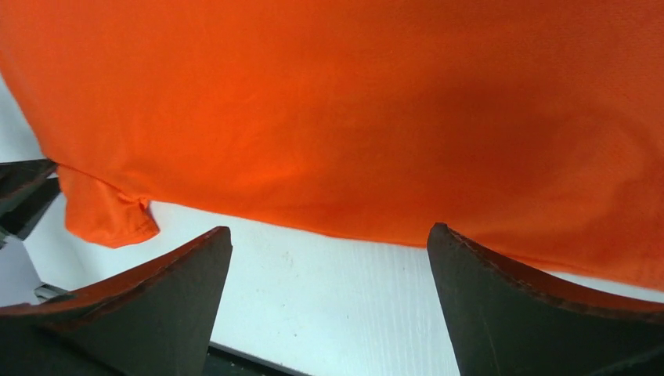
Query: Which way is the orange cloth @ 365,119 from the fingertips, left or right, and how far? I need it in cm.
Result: Roughly 2 cm to the right for the orange cloth @ 365,119.
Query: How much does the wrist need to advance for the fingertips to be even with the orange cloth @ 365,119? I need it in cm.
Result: Around 7 cm to go.
